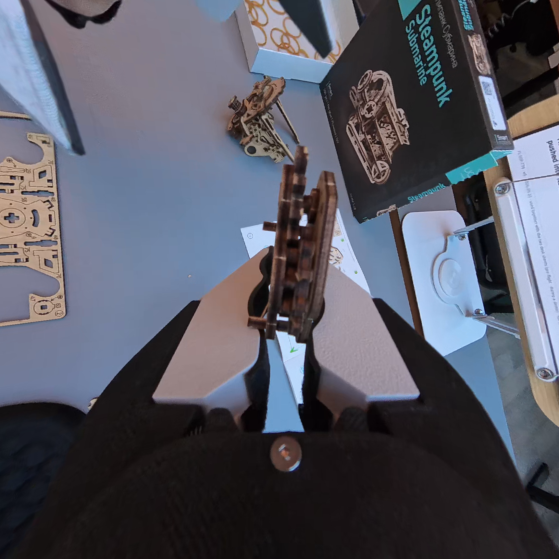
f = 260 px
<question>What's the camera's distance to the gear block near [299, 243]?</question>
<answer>Roughly 6.7cm</answer>
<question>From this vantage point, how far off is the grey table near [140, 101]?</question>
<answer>Roughly 25.3cm</answer>
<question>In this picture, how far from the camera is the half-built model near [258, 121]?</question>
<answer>Roughly 26.0cm</answer>
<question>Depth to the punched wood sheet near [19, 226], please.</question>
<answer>Roughly 20.8cm</answer>
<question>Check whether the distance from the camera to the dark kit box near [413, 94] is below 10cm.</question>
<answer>No</answer>
